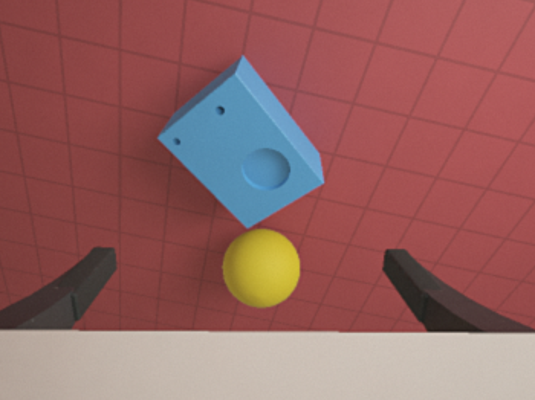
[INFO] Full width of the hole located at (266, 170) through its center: 3cm
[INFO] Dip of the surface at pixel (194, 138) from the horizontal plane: 0 degrees
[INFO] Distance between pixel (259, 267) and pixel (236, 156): 9cm
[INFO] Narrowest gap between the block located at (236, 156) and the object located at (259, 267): 2cm
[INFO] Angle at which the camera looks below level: 56 degrees
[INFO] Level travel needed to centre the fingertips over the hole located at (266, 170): 4cm
